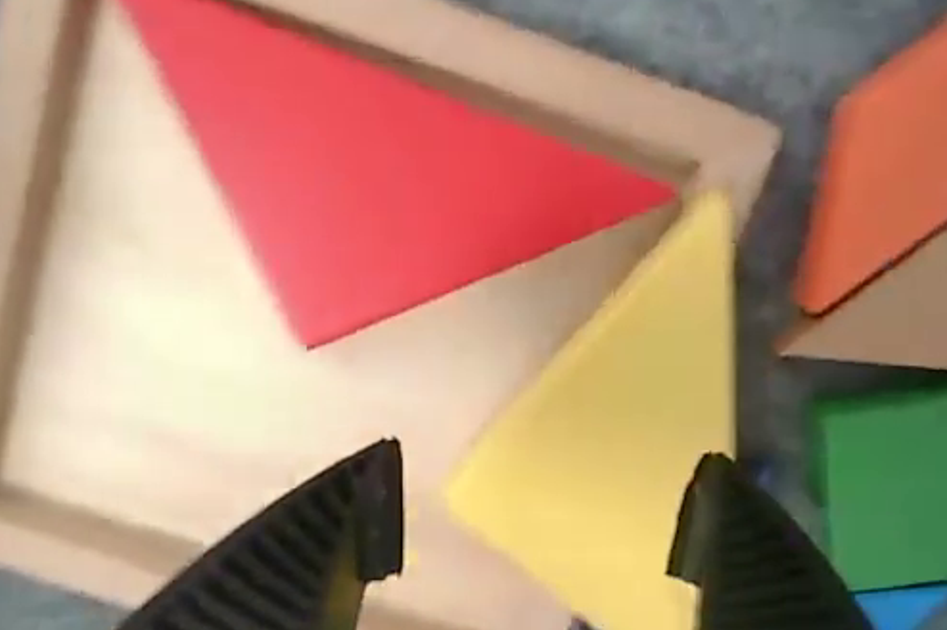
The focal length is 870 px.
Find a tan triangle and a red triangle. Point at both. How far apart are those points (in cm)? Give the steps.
Tan triangle: at (919, 320), depth: about 14.7 cm
Red triangle: at (372, 163), depth: about 14.3 cm
Difference across the image: about 9.5 cm
Depth difference = 14.7 - 14.3 = 0.4 cm
Straight-line distance = sqrt(difference across the image^2 + depth difference^2) = sqrt(9.5^2 + 0.4^2) = 9.5 cm
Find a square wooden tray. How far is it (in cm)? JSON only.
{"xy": [18, 240], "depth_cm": 15.3}
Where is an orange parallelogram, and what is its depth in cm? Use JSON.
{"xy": [928, 144], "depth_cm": 14.0}
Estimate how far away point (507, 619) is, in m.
0.17
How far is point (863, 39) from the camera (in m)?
0.14
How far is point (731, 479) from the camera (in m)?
0.12
